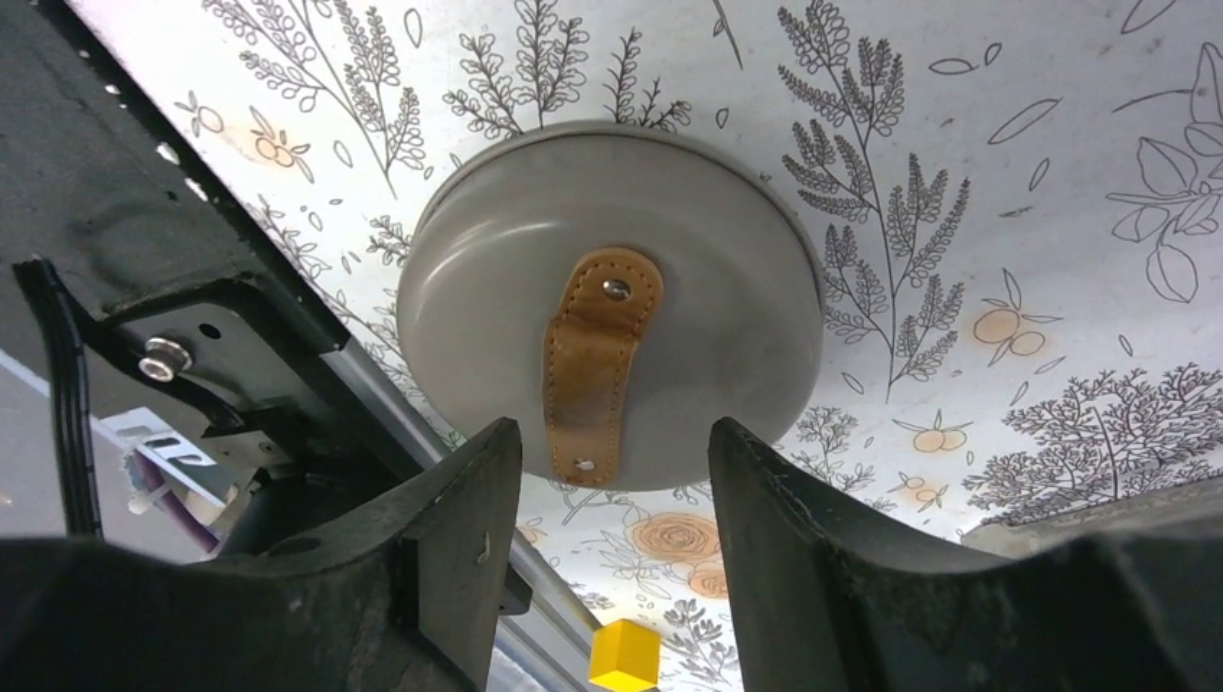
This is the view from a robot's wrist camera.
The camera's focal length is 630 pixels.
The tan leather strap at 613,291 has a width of 0.019 m.
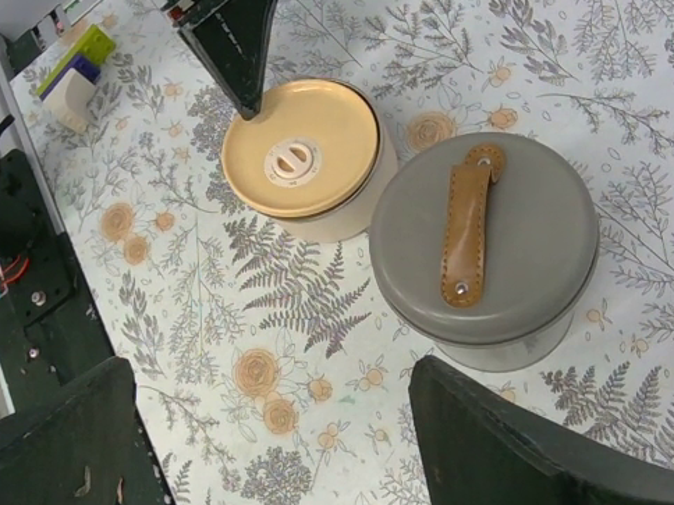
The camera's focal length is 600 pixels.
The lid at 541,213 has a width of 0.103 m.
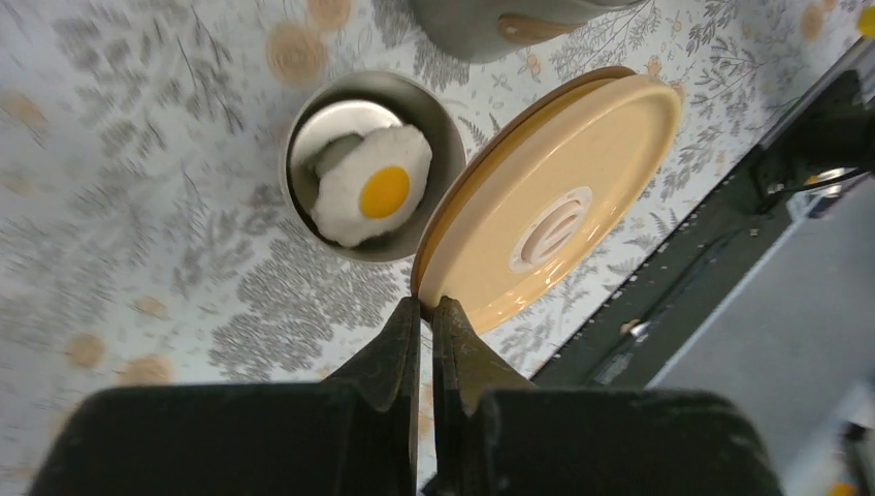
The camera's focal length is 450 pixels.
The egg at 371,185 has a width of 0.092 m.
